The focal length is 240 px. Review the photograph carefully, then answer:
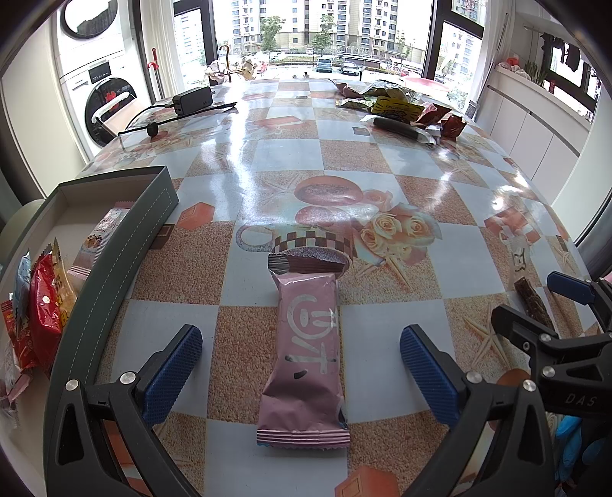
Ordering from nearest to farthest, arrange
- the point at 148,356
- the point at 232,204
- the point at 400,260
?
the point at 148,356 → the point at 400,260 → the point at 232,204

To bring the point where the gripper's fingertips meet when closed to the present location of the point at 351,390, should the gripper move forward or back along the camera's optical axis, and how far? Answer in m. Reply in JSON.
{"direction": "back", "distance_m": 0.035}

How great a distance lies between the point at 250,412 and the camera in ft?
0.292

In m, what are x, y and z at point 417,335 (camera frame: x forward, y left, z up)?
(0.092, -0.053, -0.033)

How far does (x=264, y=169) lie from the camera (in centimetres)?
19.3

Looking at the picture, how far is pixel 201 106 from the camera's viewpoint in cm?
32.9

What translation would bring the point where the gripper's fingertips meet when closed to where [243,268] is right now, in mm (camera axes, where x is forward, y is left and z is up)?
(4, 33, 30)

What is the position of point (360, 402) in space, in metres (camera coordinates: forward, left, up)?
(0.092, -0.027, -0.065)

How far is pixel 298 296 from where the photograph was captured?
4.31 inches

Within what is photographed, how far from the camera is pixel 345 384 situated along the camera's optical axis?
9.7cm

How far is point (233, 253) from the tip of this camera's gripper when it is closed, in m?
0.058

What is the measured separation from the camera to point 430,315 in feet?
0.379

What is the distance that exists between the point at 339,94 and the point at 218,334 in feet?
1.445

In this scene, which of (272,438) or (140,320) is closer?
(272,438)

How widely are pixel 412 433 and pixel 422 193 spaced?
0.588 ft

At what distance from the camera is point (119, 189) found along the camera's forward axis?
0.525ft

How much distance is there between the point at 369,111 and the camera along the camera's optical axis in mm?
298

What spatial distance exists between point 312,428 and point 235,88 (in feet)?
1.875

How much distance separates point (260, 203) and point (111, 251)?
0.354ft

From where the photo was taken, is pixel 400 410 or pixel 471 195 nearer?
pixel 400 410

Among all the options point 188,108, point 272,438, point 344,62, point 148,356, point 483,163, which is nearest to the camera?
point 272,438

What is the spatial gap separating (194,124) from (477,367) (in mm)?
410

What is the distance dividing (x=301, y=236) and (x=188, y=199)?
10.2 cm

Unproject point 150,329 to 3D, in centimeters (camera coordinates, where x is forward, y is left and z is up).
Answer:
(11.0, 8.5, -3.9)

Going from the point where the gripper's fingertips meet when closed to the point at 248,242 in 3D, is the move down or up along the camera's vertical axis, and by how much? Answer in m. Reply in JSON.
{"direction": "up", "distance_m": 0.046}

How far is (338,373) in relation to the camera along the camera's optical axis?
93mm

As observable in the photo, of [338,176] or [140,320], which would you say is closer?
[140,320]
